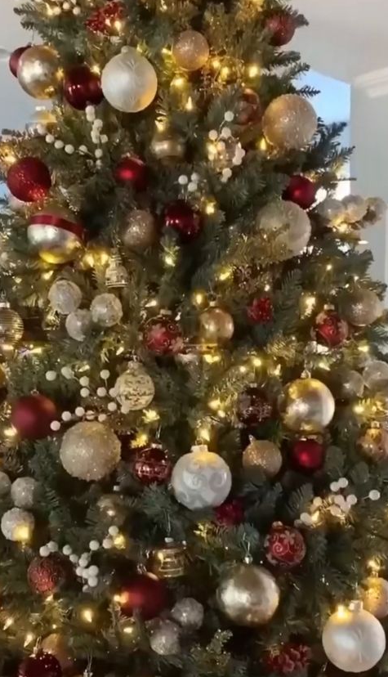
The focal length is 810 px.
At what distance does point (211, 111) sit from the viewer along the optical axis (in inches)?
47.5

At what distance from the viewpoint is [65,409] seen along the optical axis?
1.22 m

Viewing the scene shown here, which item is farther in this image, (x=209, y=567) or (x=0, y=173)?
(x=0, y=173)

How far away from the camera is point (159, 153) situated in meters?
1.25

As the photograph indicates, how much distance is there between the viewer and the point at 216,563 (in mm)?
1100

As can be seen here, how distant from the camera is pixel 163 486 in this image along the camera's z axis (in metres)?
1.11

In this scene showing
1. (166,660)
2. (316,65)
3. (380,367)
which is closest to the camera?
(166,660)

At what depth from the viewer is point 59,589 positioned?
3.63 feet

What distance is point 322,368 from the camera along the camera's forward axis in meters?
1.25

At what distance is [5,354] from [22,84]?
44 centimetres

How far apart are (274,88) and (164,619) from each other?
82cm

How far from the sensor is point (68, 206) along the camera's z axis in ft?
4.10

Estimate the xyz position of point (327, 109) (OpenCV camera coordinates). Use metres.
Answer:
(0.60, -1.03, 3.76)

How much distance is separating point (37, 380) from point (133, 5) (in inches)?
23.2

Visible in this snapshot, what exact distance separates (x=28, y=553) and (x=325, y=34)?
2.09 metres

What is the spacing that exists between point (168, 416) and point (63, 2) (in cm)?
70

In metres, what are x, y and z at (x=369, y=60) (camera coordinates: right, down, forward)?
(0.60, -0.95, 2.86)

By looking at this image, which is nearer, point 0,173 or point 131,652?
point 131,652

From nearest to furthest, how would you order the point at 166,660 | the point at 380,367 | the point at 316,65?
the point at 166,660
the point at 380,367
the point at 316,65

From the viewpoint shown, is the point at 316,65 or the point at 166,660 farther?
the point at 316,65

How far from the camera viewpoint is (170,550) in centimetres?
111

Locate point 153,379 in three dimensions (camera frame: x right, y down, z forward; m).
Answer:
(-0.06, 0.06, 1.15)

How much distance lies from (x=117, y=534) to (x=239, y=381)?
27 cm
